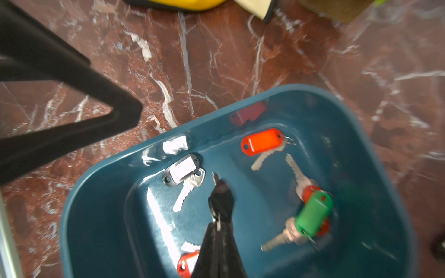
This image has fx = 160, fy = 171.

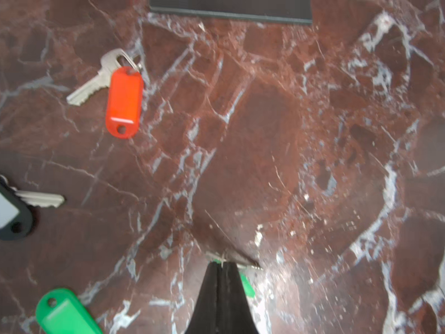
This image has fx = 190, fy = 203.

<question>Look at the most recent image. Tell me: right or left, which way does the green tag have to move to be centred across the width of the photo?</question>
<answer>Right.</answer>
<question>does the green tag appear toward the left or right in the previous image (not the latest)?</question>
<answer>Right.</answer>
